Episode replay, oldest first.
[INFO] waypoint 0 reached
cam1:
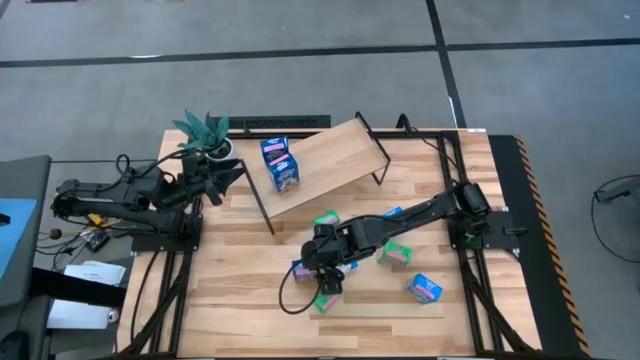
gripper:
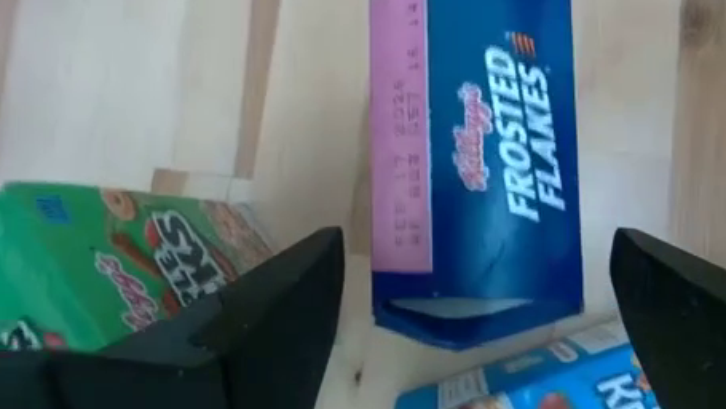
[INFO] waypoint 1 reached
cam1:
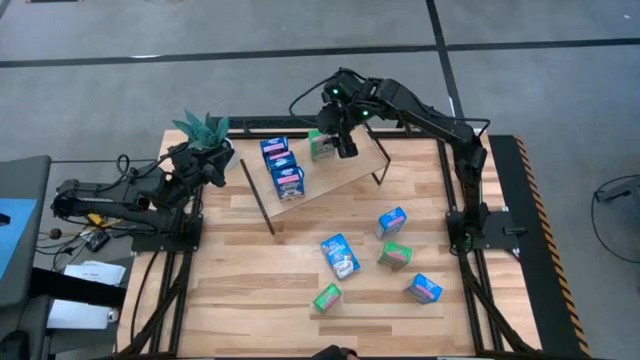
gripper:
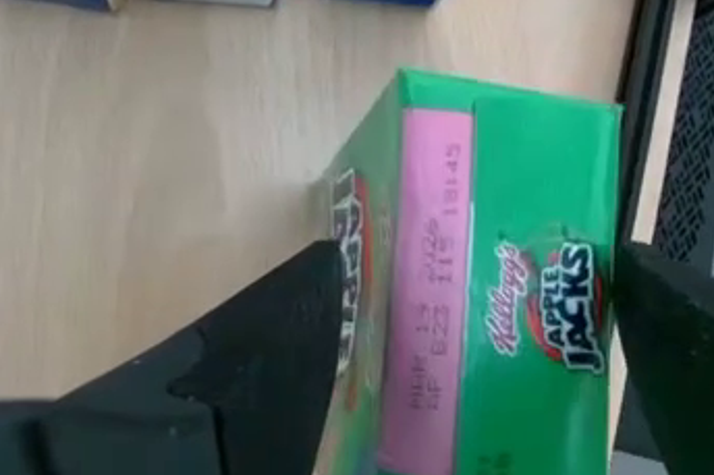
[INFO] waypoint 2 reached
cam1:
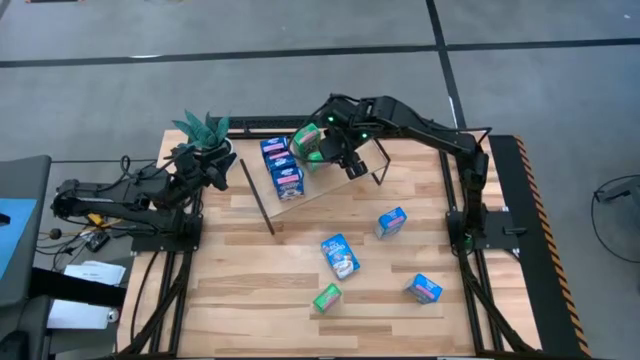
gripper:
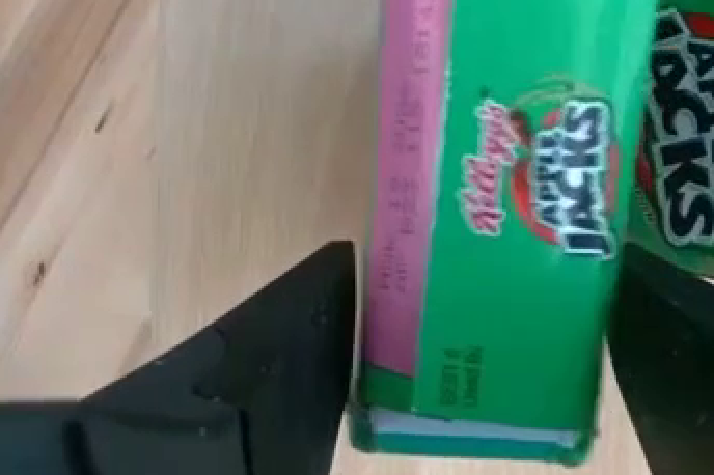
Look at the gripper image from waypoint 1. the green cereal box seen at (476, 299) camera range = 10 centimeters
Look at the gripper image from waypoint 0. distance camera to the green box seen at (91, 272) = 11 centimeters
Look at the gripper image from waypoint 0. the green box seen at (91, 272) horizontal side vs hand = left
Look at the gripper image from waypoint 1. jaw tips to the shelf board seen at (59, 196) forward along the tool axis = 9 centimeters
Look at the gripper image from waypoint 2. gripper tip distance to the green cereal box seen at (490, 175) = 3 centimeters
